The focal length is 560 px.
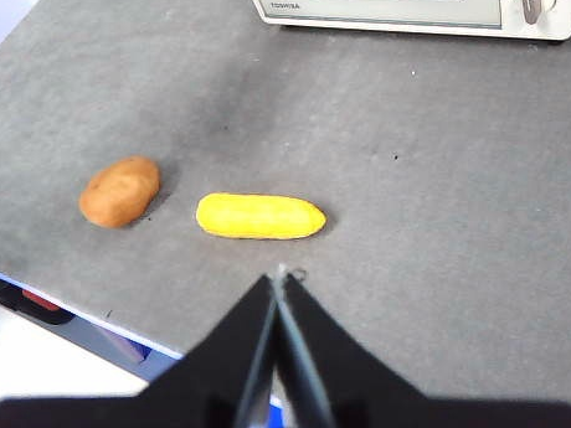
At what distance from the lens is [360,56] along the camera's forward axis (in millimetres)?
651

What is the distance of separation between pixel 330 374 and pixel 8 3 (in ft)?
5.824

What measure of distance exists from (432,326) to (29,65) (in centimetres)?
75.5

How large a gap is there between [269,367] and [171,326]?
1.466 ft

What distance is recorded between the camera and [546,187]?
488 mm

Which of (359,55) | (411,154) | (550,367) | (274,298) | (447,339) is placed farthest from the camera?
(359,55)

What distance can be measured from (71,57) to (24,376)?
0.502 meters

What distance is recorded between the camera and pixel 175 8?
2.743 ft

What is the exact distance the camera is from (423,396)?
80mm

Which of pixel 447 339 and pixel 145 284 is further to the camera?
pixel 145 284

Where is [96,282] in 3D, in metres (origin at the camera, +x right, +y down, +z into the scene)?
(-0.202, 0.073, 0.602)

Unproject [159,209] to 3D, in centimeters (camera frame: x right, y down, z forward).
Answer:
(-14.1, -0.6, 62.7)

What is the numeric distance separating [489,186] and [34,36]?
0.792m

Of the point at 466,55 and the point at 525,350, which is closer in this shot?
the point at 525,350

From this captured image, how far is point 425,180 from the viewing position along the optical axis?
1.747 feet

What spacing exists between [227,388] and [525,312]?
41.1 cm

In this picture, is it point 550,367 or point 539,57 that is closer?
point 550,367

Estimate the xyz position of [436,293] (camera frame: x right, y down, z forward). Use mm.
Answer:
(125, 66, 472)

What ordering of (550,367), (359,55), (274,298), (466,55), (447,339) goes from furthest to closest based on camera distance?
(359,55), (466,55), (447,339), (550,367), (274,298)

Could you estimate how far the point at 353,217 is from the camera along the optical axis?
0.538 meters

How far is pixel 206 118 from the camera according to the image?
0.682m

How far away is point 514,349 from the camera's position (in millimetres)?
430

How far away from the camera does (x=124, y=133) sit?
2.352ft
